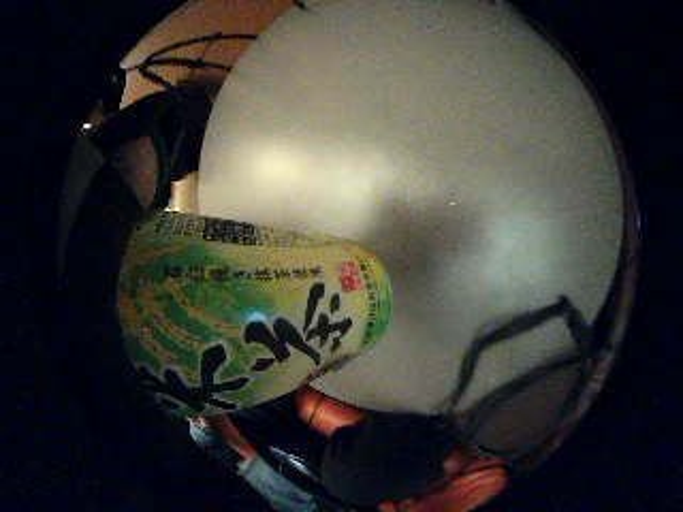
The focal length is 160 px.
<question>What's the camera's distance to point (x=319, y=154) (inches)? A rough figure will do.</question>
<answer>5 in.</answer>
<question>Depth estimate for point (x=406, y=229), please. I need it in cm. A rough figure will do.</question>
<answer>11 cm.</answer>
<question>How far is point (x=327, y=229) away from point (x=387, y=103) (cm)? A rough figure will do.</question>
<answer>13 cm.</answer>
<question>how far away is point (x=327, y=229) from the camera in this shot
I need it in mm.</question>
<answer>149 mm.</answer>
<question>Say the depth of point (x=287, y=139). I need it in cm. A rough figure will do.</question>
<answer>15 cm.</answer>
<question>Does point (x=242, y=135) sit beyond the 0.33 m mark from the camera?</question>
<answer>No.</answer>
